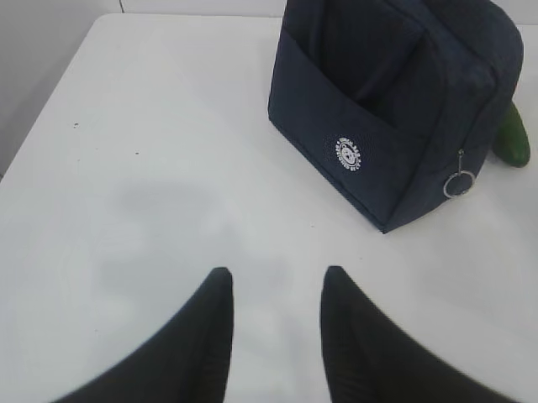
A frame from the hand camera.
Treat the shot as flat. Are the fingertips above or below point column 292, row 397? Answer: Above.
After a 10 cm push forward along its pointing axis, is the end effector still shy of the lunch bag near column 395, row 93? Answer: Yes.
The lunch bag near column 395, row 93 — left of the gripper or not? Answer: No.
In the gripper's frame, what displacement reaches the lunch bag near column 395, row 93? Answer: 9.5 cm to the right, 2.5 cm up and 23.0 cm forward.
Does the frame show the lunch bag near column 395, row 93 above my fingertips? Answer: Yes.
